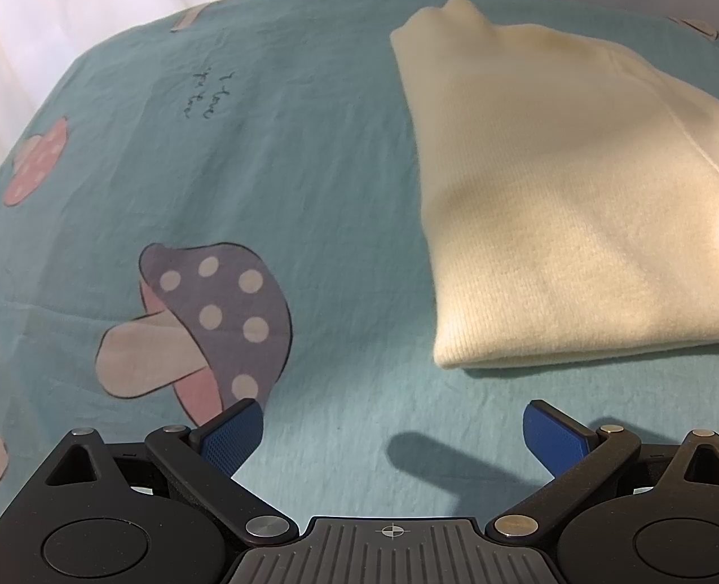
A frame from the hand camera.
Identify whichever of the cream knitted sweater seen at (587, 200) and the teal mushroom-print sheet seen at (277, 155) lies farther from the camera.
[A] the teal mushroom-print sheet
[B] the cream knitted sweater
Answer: [A] the teal mushroom-print sheet
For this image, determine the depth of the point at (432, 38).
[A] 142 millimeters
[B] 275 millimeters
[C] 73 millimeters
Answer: [B] 275 millimeters
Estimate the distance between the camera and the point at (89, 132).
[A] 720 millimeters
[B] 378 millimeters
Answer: [B] 378 millimeters
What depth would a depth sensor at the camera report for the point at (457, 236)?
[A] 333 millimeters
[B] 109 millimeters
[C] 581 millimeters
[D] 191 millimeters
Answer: [D] 191 millimeters
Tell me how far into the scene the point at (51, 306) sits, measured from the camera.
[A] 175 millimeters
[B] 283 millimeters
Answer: [B] 283 millimeters
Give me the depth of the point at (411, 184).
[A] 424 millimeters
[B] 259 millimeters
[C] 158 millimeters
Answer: [B] 259 millimeters
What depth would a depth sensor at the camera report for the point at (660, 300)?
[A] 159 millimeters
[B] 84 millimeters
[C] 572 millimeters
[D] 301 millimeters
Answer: [A] 159 millimeters
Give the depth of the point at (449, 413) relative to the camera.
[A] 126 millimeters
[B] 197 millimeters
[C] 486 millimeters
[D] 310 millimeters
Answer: [B] 197 millimeters
